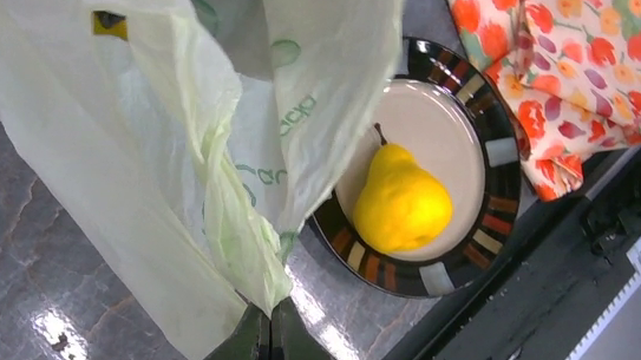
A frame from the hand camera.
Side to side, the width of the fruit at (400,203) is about 0.070 meters.
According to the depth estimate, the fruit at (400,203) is 0.337 meters from the camera.
